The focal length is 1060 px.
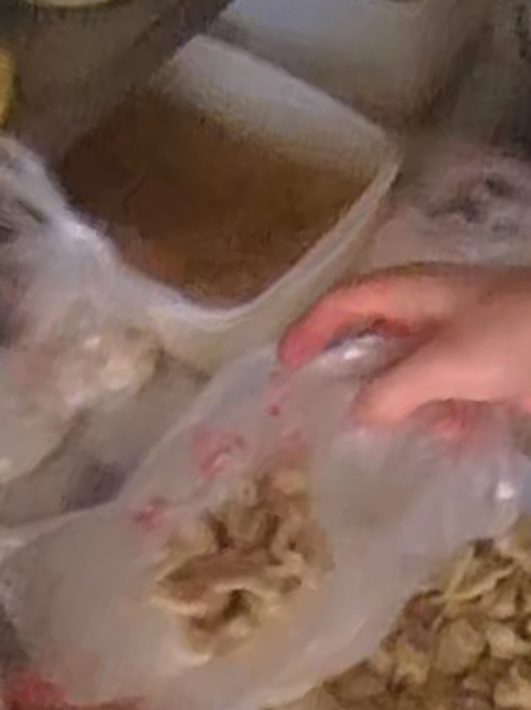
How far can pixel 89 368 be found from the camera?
786 millimetres

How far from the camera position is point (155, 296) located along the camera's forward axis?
0.732 meters

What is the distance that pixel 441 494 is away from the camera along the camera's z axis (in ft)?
1.402

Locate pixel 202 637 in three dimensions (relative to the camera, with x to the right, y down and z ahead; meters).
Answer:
(-0.028, 0.126, 0.500)

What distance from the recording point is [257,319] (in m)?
0.753

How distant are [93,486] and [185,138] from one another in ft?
1.001

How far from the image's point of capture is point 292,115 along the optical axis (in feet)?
2.877

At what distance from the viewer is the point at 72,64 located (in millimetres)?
882

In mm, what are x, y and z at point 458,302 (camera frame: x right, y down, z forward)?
(77, -21, 420)

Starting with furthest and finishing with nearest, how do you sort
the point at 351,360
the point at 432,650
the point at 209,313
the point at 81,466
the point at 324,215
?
the point at 324,215 → the point at 81,466 → the point at 209,313 → the point at 432,650 → the point at 351,360

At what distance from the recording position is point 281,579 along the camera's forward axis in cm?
50.7

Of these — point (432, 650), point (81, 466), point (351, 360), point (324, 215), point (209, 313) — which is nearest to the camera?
point (351, 360)

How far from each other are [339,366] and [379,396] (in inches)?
1.33

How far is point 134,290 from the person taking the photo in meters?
0.730

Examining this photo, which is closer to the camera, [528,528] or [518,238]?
[528,528]

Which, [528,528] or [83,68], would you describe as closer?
[528,528]

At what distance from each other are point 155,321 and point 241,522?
273mm

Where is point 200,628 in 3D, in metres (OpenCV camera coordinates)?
(-0.029, 0.123, 0.506)

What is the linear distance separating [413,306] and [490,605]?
26.8 centimetres

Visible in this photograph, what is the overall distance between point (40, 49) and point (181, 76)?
4.66 inches

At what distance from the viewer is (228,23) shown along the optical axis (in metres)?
0.860

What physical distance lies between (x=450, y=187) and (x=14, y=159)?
1.130ft

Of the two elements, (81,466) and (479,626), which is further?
(81,466)
